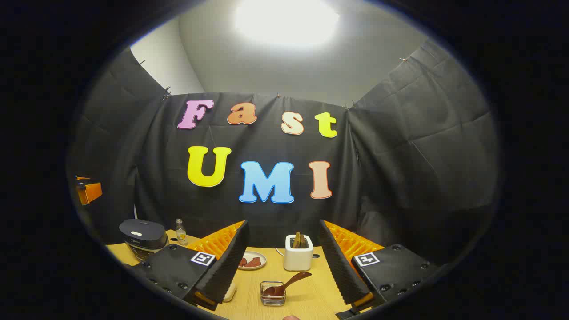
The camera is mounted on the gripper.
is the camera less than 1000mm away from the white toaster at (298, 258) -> yes
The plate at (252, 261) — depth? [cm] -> The plate at (252, 261) sits about 55.5cm away.
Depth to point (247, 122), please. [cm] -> It's about 108.8cm away.
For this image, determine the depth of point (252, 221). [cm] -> Estimated at 87.5cm.
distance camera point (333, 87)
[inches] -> 95.3in, roughly.
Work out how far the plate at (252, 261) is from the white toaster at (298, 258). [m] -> It's about 0.254m.
